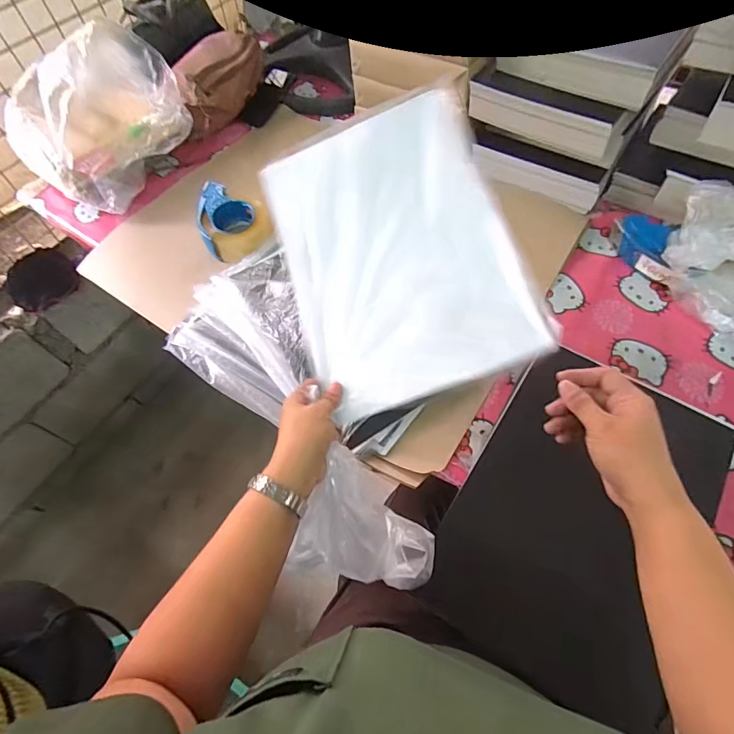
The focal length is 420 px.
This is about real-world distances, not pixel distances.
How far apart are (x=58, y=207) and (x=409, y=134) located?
83.7 centimetres

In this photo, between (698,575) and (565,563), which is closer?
(698,575)

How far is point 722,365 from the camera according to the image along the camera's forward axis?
2.030 ft

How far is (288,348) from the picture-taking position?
1.988 feet

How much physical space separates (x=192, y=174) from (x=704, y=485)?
1071 millimetres

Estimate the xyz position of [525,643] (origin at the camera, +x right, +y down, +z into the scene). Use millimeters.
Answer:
(182, 317, 487)

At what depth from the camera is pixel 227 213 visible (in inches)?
30.24

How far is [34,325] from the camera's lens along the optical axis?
101.3 centimetres

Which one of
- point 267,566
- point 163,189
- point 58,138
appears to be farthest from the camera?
point 163,189

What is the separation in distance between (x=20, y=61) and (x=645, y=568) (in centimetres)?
127.6

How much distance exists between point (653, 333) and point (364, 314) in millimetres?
473

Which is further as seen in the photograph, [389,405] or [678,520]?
[389,405]

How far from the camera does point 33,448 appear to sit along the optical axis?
45.73 inches

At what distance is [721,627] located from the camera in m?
0.293

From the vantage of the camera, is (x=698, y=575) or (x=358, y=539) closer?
(x=698, y=575)

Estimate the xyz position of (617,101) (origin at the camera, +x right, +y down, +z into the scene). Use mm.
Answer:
(387, -410, 656)

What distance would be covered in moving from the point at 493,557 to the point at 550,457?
0.148 metres

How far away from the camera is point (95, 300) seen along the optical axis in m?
1.114

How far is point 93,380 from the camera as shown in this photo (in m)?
1.219

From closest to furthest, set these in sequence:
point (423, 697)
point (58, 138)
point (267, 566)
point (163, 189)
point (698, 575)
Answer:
point (423, 697)
point (698, 575)
point (267, 566)
point (58, 138)
point (163, 189)

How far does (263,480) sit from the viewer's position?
410 mm

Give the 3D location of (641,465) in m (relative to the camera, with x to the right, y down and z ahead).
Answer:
(0.222, 0.080, 0.345)

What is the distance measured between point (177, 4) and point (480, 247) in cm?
96.7
